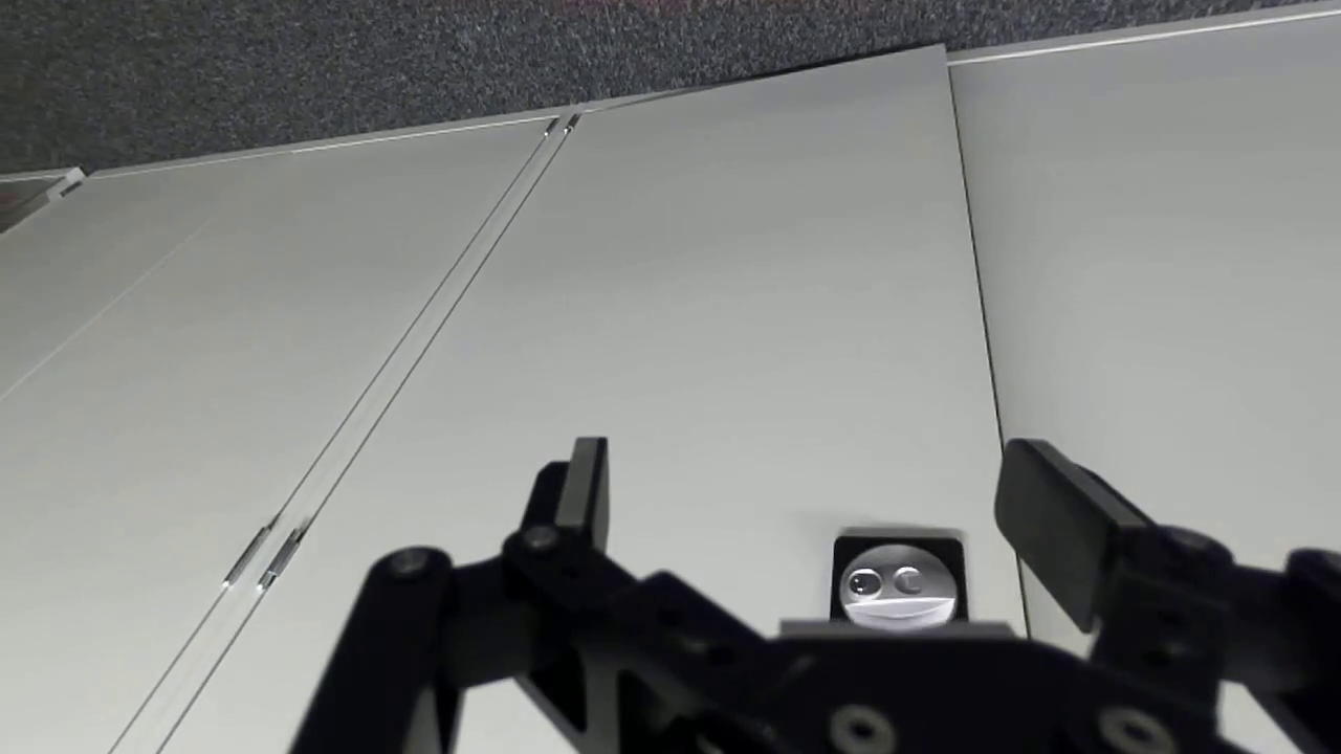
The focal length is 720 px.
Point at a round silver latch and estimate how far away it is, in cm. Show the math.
Pixel: (901, 590)
Edge pixels: (841, 588), (957, 588)
Size in pixels = 957 - 841 = 116 px
Actual size ≈ 7.4 cm
Depth = focal length × actual size / size in pixels = 720 × 7.4 / 116 = 45.9 cm
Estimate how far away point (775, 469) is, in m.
0.60
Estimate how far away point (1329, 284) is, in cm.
64.6
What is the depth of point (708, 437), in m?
0.65
